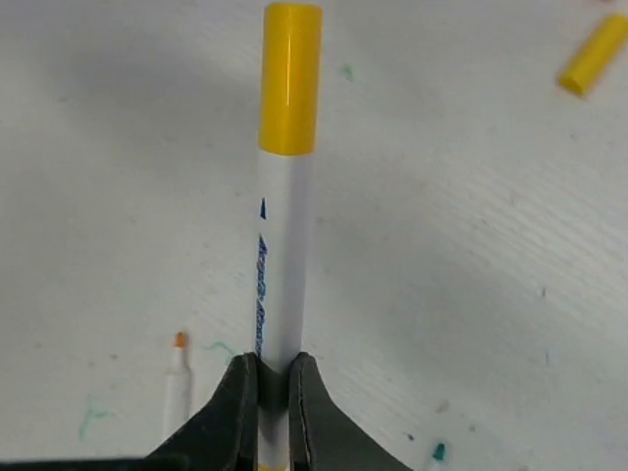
> the white pen near column 279, row 265 or pixel column 387, row 421 nearer to camera
Reply in plain English.
The white pen near column 279, row 265, it seems.
> i need the depth for pixel column 624, row 115
Reply in plain English.
Close to 9.2 inches.
> Pixel column 602, row 376 closer than pixel column 307, row 93? Reply YES or NO.
NO
> Please estimate how far the white pen near column 279, row 265 lies from pixel column 86, row 443. Reply in plain English.
Roughly 8.9 inches in a straight line.
